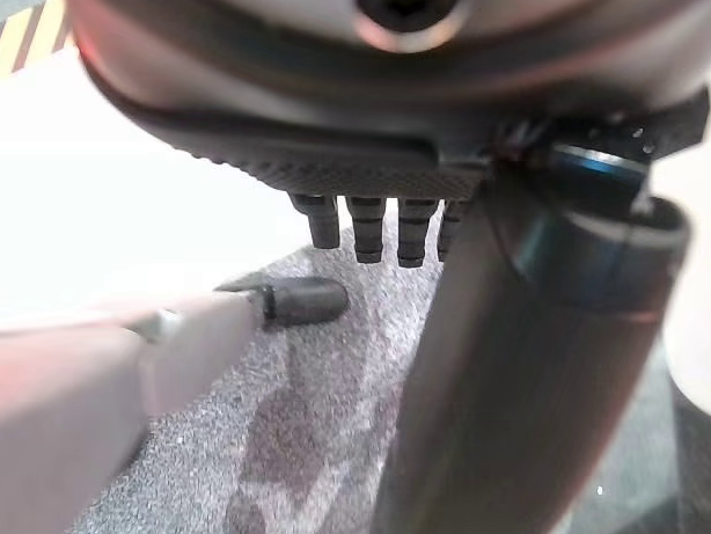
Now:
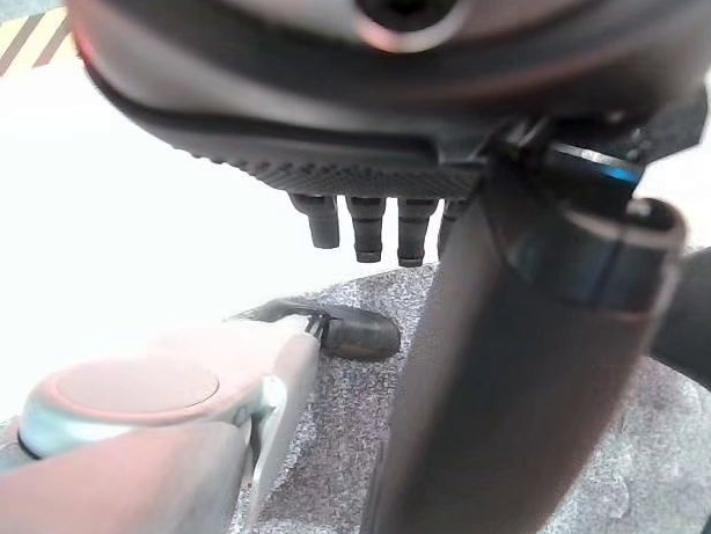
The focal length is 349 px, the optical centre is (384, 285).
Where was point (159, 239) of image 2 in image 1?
[95, 249]
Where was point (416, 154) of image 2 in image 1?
on the gripper
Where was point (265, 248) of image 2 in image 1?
[201, 238]
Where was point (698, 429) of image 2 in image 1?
hidden
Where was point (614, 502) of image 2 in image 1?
hidden
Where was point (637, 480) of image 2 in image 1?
hidden
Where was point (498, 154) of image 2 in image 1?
on the gripper
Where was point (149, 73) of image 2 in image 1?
on the gripper
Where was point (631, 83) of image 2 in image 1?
on the gripper
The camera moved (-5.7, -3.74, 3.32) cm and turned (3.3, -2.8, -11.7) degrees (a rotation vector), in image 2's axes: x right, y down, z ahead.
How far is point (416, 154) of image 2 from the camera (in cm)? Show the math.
In image 1: it moves with the camera, so can't triangulate
Depth ≈ 6.2 cm
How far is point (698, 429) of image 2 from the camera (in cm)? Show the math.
In image 1: hidden, so can't triangulate
Depth ≈ 56.2 cm
